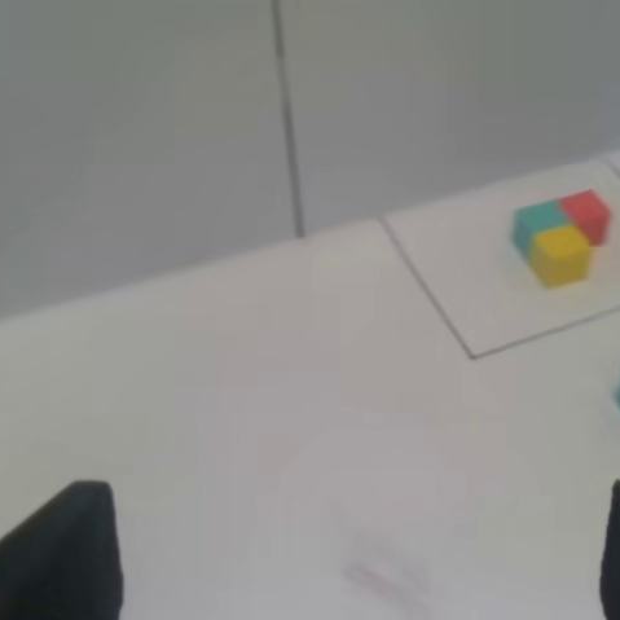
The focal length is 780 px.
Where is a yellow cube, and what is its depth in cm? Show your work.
Location: (561, 251)
Edges: (530, 264), (590, 247)
Size in pixels = sqrt((590 - 530)**2 + (264 - 247)**2) = 62 px
True size ~ 5.8 cm
Depth = focal length * true size / size in pixels = 780 * 5.8 / 62 = 73.0 cm
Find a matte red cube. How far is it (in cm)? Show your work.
Location: (589, 212)
Edges: (573, 195), (606, 232)
Size in pixels = sqrt((606 - 573)**2 + (232 - 195)**2) = 50 px
True size ~ 4.8 cm
Depth = focal length * true size / size in pixels = 780 * 4.8 / 50 = 74.9 cm
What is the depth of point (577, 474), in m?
0.597
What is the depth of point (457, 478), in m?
0.605
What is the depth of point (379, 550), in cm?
56.7
